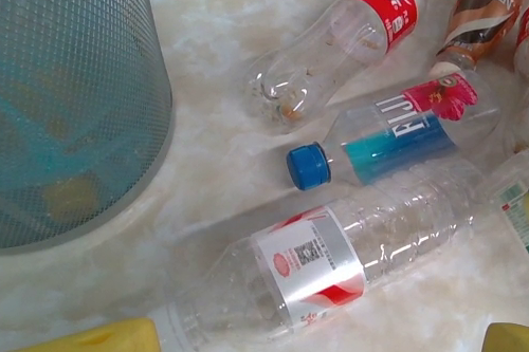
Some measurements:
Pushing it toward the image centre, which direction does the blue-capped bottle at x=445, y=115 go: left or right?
left
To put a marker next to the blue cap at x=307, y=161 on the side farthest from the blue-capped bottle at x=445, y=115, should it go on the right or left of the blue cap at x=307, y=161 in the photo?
left
